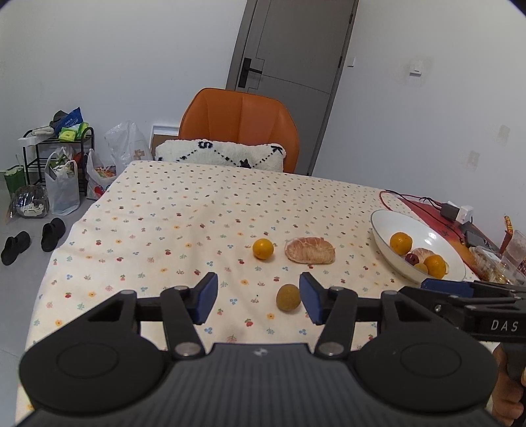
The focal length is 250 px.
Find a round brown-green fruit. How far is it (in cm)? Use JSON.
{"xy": [287, 297], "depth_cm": 22.4}
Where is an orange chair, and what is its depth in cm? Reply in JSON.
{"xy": [240, 121], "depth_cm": 92.2}
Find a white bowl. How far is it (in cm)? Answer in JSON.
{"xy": [384, 226], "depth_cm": 40.7}
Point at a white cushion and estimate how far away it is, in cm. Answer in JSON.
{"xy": [220, 154], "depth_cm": 79.1}
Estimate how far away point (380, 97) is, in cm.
129.2
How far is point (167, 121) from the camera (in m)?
1.64
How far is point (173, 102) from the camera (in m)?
1.57
